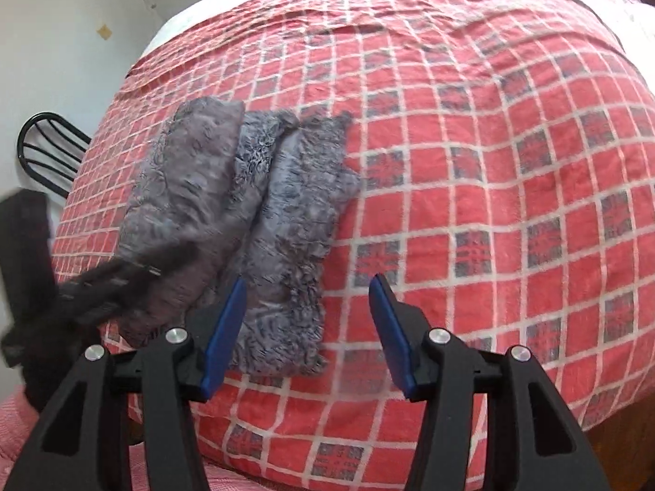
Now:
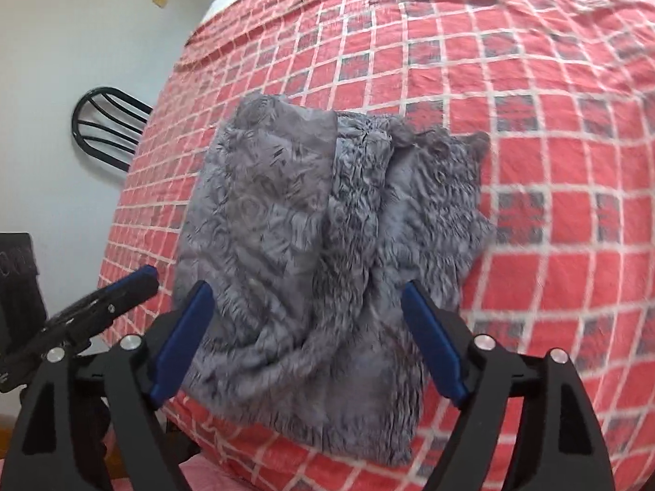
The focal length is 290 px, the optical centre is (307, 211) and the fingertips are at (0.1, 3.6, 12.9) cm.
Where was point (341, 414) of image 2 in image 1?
[257, 323]
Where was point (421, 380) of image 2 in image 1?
[314, 278]
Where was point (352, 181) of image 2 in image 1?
[252, 146]
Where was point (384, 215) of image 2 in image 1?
[276, 168]
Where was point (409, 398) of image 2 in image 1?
[308, 296]
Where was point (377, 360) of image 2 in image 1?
[277, 265]
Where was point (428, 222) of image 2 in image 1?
[306, 167]
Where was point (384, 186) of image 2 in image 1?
[275, 150]
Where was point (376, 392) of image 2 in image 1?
[280, 293]
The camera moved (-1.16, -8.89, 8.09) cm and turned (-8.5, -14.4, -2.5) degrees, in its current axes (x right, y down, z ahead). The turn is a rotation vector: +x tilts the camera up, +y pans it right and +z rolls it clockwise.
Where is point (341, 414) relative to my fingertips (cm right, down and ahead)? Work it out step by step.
In image 1: (257, 323)
Lens distortion: too large to triangulate
Estimated depth ~ 18.7 cm
Right of the camera ~ 2.6 cm
Down from the camera ~ 16.1 cm
Offset = (right, down, depth) - fingertips = (2.6, 16.1, 18.7) - (0.1, 3.6, 12.9) = (2.5, 12.5, 5.8) cm
If I closed now, would that point be between the fingertips? no
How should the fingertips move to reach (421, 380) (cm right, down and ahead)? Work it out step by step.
In image 1: (314, 278)
Lens distortion: too large to triangulate
Estimated depth ~ 17.4 cm
Right of the camera ~ 8.3 cm
Down from the camera ~ 12.4 cm
Offset = (right, down, depth) - fingertips = (8.3, 12.4, 17.4) - (0.1, 3.6, 12.9) = (8.2, 8.8, 4.5) cm
If I closed now, would that point be between the fingertips? no
